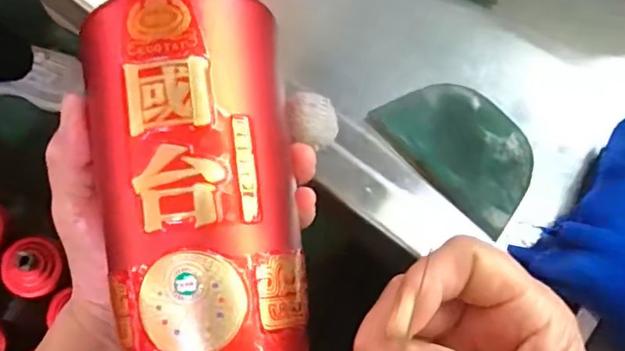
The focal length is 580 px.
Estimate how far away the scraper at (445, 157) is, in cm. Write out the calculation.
Opposite edges: (372, 110), (502, 233)
Physical span ≈ 10.0 cm
Apparent span = √((502 − 372)² + (233 − 110)²) = 179 px
Depth = focal length × physical span ÷ apparent span = 580 × 10.0 ÷ 179 = 32.4 cm
